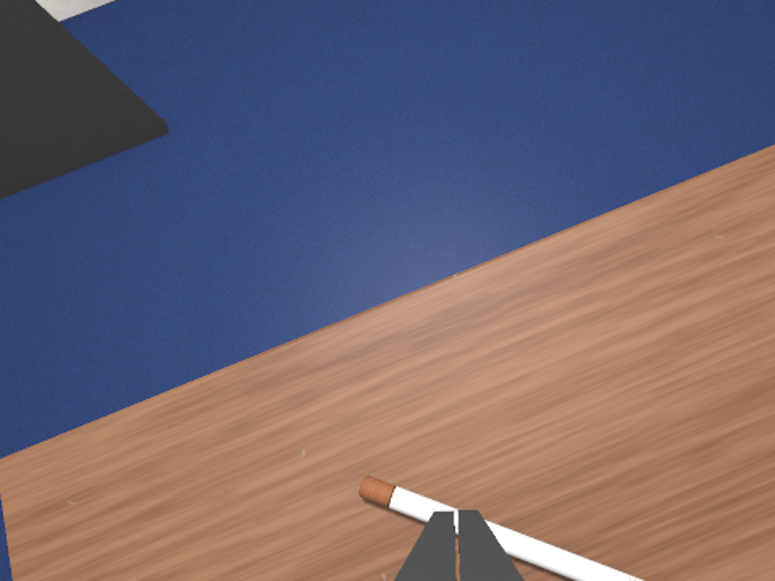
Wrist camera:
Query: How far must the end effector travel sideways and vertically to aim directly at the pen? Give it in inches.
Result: Roughly 0.9 inches right and 1.4 inches down.
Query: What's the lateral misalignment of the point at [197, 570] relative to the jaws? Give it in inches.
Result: Roughly 4.5 inches left for the point at [197, 570].
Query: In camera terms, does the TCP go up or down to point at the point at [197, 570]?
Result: The answer is down.
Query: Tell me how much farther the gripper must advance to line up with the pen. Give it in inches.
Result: Something like 2.1 inches.
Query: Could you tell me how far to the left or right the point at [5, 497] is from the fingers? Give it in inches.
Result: Probably 8.4 inches left.
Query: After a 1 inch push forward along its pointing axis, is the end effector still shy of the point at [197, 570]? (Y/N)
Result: Y
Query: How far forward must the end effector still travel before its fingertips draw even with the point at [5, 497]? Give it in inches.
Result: Around 2.9 inches to go.
